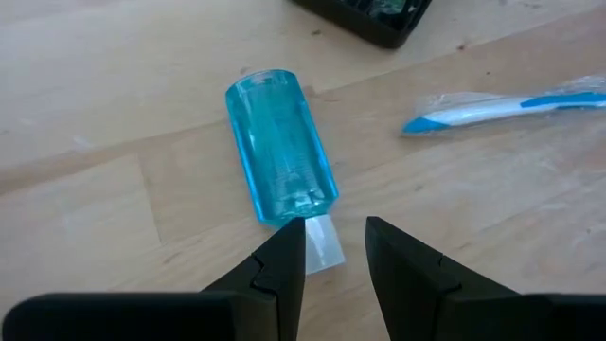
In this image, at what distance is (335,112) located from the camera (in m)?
0.16

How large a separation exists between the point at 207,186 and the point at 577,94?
196 millimetres

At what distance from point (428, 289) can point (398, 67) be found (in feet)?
0.44

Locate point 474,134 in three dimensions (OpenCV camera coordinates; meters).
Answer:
(0.086, -0.020, 0.155)

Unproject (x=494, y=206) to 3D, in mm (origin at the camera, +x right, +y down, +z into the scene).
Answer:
(90, 15, 145)

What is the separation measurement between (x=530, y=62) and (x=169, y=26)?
20.3 centimetres

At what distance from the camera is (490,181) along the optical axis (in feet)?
0.49

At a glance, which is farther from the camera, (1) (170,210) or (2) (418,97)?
(2) (418,97)

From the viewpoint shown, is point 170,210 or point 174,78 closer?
point 170,210

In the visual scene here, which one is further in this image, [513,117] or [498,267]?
[513,117]

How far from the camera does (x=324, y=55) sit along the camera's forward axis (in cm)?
16.6

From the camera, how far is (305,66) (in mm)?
164

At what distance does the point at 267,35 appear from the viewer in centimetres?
16.9

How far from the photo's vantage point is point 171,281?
0.426ft

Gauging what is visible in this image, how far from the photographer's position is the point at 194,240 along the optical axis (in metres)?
0.14

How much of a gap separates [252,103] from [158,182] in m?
0.06

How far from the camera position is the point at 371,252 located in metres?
0.10

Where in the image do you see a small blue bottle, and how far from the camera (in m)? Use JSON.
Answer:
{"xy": [282, 147], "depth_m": 0.131}
